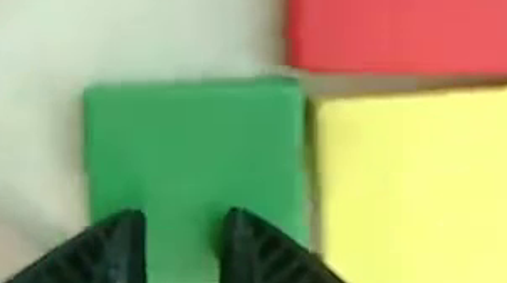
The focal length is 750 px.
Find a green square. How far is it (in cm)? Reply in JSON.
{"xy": [195, 169], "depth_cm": 12.3}
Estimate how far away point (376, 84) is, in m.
0.126
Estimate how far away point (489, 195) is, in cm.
12.5
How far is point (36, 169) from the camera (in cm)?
13.0
